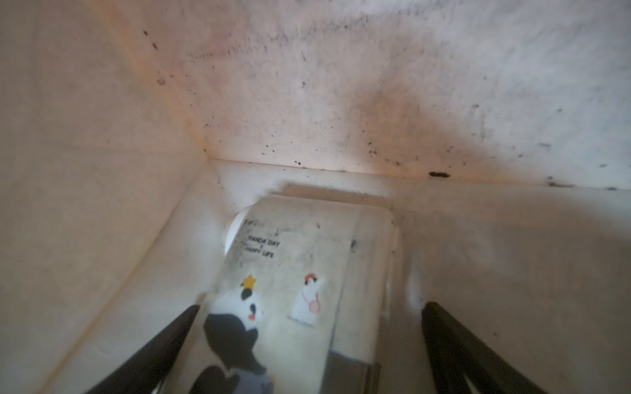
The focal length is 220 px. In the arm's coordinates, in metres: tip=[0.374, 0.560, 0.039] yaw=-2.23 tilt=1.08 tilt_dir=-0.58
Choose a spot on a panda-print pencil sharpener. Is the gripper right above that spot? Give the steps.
Panda-print pencil sharpener: at (293, 273)
Spot straight below the gripper: (313, 320)
Offset right in the picture ≈ -0.005 m
Offset up in the picture ≈ 0.013 m
Picture right, in the arm's axes = (cos(yaw), sin(yaw)) = (cos(-2.23), sin(-2.23)) = (-0.612, -0.790)
Picture up, in the arm's axes = (-sin(yaw), cos(yaw)) = (0.790, -0.612)
Move = offset right · picture right + offset up · picture up = -0.005 · (-0.612, -0.790) + 0.013 · (0.790, -0.612) = (0.013, -0.004) m
Goal = tip + move = (0.374, 0.560) + (0.013, -0.004) = (0.387, 0.556) m
Distance to move = √(0.013² + (-0.004)²) = 0.014 m
Lined up (within 0.02 m)? 0.014 < 0.02, so yes
